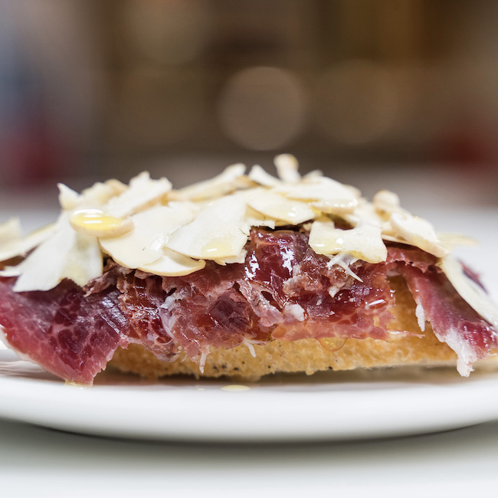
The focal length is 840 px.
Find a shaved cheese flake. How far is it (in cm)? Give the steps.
Position in the image: (151, 238)
Endpoints: (114, 260), (195, 211)
Apparent span = √((195 − 114)² + (260 − 211)²) = 95 px
Real span ≈ 2.2 cm
Depth = focal length × real span / apparent span = 840 × 2.2 / 95 = 19.5 cm
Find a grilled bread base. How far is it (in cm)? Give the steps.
Position in the image: (306, 351)
Endpoints: (109, 363), (496, 357)
Apparent span = √((496 − 109)² + (363 − 357)²) = 387 px
Real span ≈ 9.3 cm
Depth = focal length × real span / apparent span = 840 × 9.3 / 387 = 20.2 cm
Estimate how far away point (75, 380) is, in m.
0.190
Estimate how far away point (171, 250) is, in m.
0.196
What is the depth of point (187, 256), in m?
0.193
